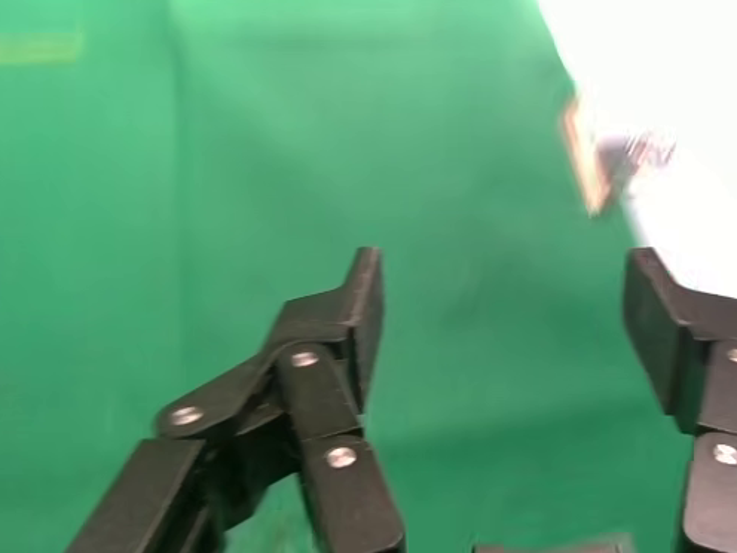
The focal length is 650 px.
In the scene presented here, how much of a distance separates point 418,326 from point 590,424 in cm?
7.8

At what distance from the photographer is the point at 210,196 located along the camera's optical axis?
10.91 inches

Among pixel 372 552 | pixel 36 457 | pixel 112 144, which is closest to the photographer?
pixel 372 552

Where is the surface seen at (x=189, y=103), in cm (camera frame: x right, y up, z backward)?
(-7.7, 7.6, -29.7)

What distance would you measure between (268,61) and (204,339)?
5.50 inches

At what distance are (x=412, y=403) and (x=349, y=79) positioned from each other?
0.159 meters

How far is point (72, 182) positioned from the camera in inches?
10.82

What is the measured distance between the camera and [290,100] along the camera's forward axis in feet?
0.996

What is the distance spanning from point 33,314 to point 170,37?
0.141 m

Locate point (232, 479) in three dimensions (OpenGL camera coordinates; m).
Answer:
(-0.020, -0.031, -0.106)

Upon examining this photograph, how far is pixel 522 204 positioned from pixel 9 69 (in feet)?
0.745

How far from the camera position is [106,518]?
84mm

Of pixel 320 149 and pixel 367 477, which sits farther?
pixel 320 149

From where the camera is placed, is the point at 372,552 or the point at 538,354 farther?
the point at 538,354

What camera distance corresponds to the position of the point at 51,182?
274 millimetres

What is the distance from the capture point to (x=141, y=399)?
0.781 feet

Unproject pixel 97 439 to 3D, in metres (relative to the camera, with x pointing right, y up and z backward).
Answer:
(-0.088, -0.054, -0.232)

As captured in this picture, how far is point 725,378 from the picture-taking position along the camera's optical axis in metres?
0.096

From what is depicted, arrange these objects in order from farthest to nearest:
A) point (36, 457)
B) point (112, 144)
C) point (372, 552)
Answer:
point (112, 144) → point (36, 457) → point (372, 552)

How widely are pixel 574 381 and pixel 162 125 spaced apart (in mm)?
203

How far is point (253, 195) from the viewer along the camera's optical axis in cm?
27.9

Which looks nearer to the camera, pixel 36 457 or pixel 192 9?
pixel 36 457

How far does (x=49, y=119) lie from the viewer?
287 millimetres
